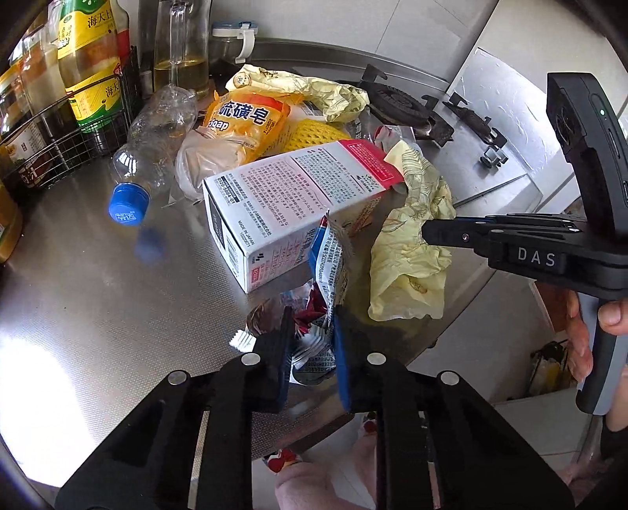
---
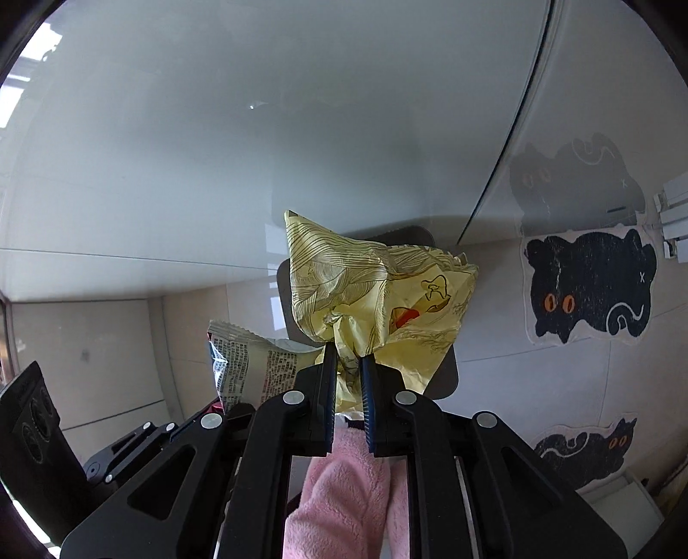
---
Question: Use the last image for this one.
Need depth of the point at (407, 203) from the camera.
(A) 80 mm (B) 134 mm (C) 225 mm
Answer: C

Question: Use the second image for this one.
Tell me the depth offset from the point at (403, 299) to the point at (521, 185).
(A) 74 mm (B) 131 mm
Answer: A

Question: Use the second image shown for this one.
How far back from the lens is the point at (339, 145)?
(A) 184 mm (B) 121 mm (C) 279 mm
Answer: B

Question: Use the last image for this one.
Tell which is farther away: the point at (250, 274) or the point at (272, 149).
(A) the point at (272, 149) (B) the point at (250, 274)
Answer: B

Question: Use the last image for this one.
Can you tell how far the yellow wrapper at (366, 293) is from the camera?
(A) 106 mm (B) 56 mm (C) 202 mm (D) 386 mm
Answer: A

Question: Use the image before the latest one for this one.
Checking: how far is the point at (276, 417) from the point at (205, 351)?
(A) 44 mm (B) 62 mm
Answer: B

